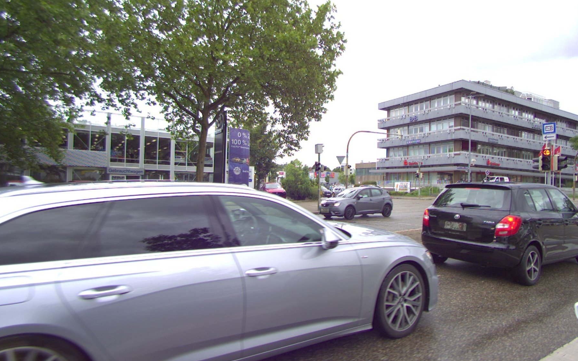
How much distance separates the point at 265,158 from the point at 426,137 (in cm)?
3157

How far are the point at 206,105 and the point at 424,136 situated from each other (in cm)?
4976

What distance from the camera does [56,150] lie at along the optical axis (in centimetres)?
1630

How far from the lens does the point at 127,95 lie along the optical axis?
1492cm

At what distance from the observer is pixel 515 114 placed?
5936 cm

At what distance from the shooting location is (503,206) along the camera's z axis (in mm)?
4696

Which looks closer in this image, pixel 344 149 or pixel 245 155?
pixel 344 149

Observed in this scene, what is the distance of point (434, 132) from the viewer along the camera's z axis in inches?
2143

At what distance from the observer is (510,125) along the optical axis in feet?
201

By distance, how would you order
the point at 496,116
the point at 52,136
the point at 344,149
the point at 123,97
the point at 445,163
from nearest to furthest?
the point at 123,97
the point at 52,136
the point at 344,149
the point at 445,163
the point at 496,116

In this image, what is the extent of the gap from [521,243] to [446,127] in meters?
53.8

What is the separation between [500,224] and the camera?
476 cm

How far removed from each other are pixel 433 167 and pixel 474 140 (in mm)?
8125

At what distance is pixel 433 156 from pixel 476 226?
54.5 meters

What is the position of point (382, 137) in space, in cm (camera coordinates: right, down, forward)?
(1958, -867, 6694)

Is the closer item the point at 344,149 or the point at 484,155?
the point at 344,149

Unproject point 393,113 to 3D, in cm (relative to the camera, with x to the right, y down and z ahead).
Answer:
(2037, -1249, 6219)

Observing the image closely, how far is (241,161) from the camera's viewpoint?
31368 millimetres

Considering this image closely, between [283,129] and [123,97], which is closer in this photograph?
[123,97]

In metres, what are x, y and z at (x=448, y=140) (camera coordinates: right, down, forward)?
(26.85, -6.44, 53.76)

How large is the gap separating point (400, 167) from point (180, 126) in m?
48.4

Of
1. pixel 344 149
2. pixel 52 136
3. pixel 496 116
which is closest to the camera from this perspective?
pixel 52 136

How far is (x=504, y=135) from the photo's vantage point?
57886 millimetres
